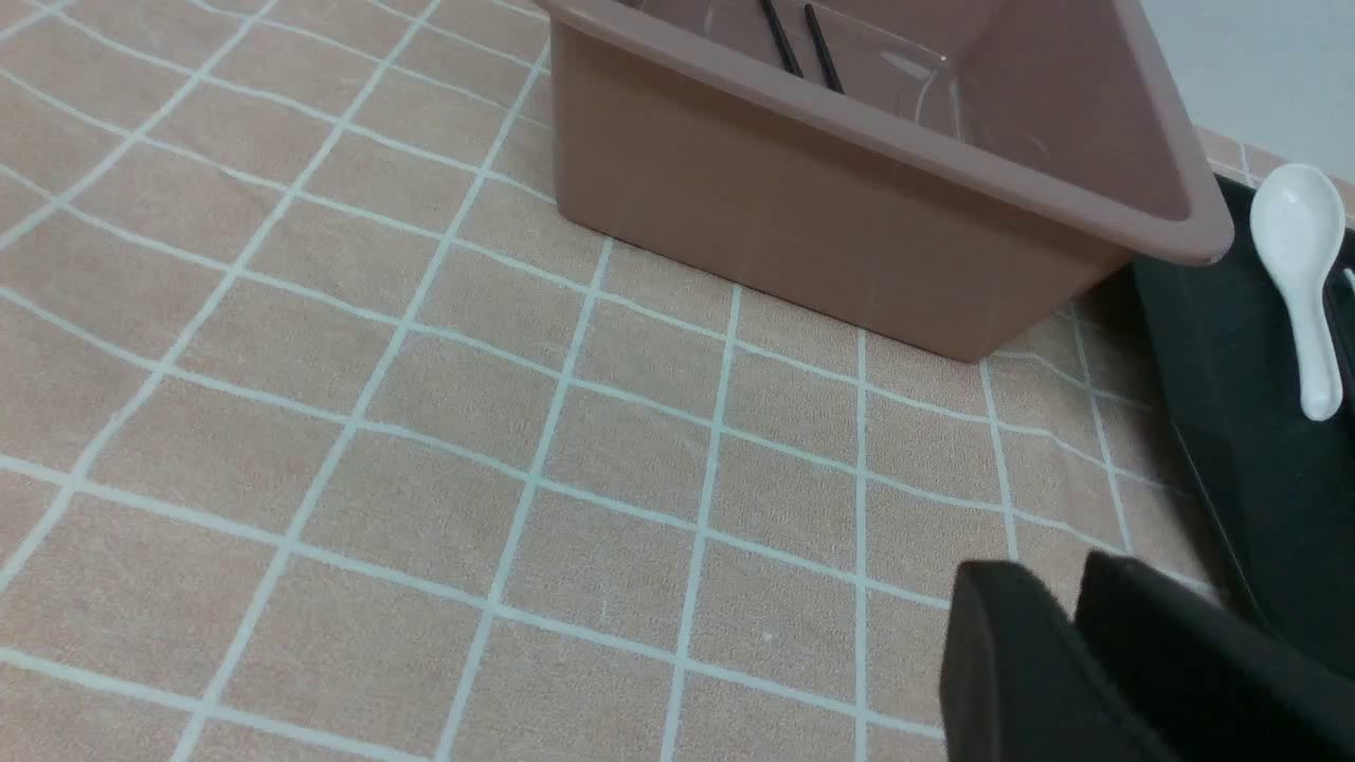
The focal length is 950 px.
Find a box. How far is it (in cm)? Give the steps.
Location: (806, 201)
Opposite edges: (555, 180), (1214, 180)
Size in the image = 1214 - 555 = 659 px
Actual size ~ 20.4 cm
Distance from the camera = focal length * actual size / size in the image = 950 * 20.4 / 659 = 29.4 cm
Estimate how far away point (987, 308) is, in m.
0.31
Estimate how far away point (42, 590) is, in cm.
19.1
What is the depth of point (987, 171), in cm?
25.4
